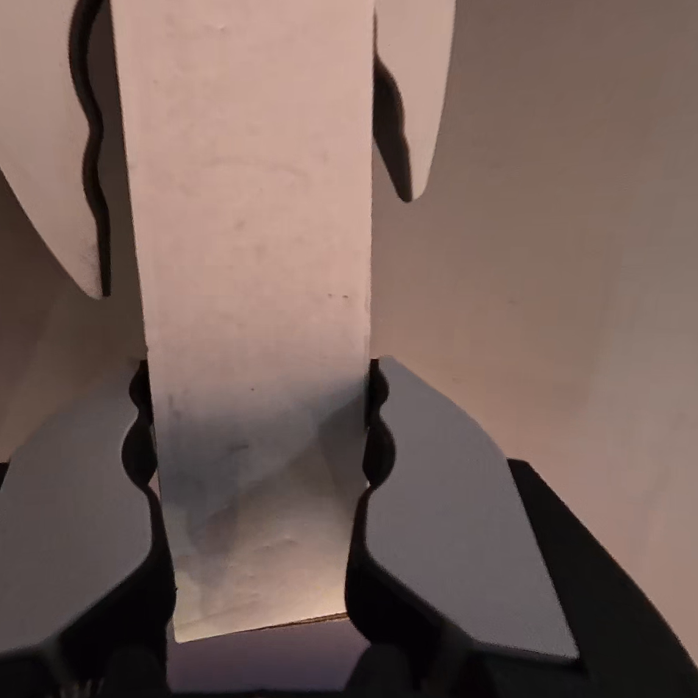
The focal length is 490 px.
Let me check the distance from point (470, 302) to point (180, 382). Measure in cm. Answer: Estimated: 17.5 cm.
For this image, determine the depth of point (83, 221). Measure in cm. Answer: It's roughly 11.0 cm from the lens.
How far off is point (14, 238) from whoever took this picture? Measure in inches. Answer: Close to 7.0 in.
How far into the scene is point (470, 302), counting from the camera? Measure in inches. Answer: Point (470, 302) sits about 9.9 in away.
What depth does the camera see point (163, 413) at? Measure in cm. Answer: Estimated at 10.4 cm.
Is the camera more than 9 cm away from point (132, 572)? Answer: no
